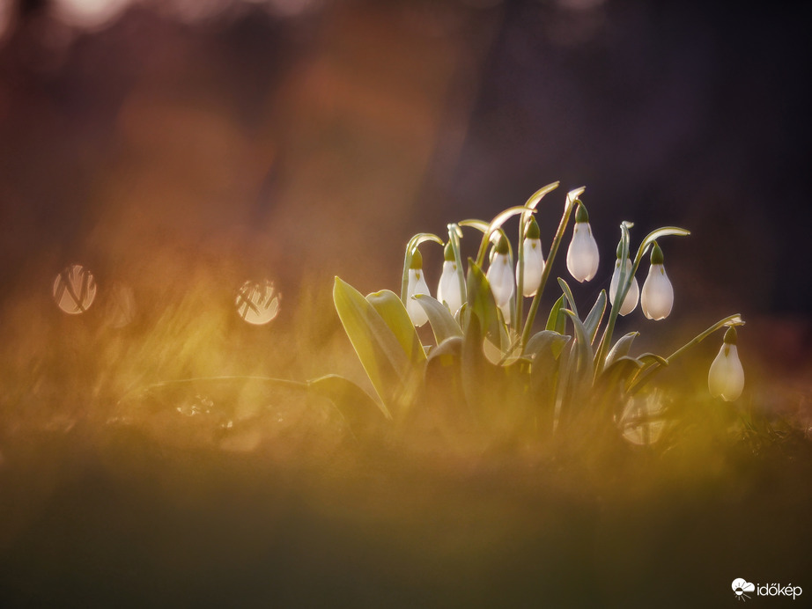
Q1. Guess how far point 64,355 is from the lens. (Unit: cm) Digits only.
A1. 19.3

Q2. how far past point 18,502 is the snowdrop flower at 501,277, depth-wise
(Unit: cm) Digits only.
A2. 6.8

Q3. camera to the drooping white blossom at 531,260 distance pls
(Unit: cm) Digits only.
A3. 25.0

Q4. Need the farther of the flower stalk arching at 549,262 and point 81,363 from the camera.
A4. flower stalk arching at 549,262

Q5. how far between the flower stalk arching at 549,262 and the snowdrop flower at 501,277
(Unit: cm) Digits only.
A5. 1.5

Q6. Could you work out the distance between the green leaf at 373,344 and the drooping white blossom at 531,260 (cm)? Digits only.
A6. 5.8

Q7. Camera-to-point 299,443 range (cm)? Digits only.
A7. 18.0

